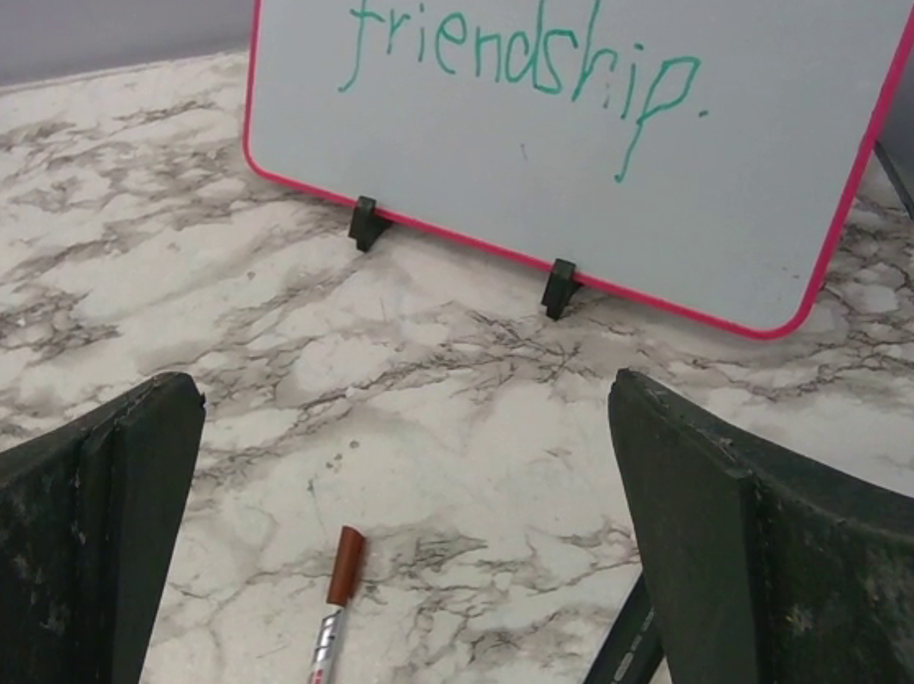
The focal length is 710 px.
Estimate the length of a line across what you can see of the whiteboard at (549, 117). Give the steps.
Physical size ≈ 42.1 cm
Edges: (246, 117), (882, 117)
Size in pixels = 882 - 246 = 636 px
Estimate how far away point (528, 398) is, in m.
0.435
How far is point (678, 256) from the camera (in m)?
0.411
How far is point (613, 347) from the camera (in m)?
0.445
